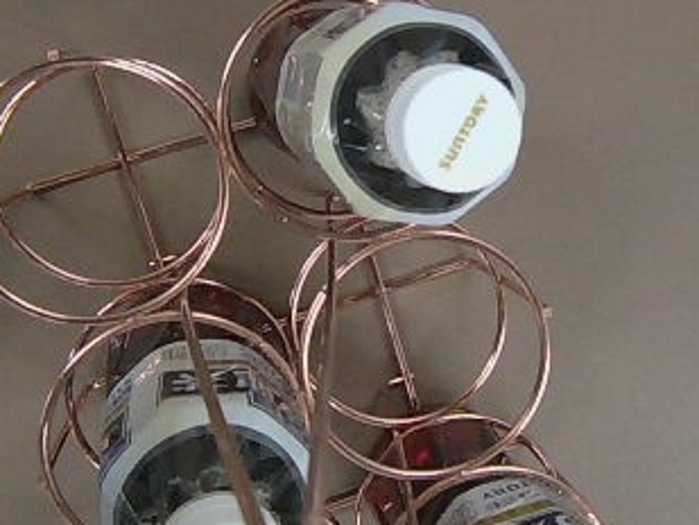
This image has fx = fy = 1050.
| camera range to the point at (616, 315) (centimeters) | 51 |
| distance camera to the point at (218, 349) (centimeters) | 43 |
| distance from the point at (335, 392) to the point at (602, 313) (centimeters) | 13 |
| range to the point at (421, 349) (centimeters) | 50 |
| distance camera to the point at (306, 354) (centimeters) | 45 |
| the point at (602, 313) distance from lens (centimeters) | 51 |
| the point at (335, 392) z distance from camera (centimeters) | 49 |
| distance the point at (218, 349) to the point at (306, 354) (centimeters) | 4 |
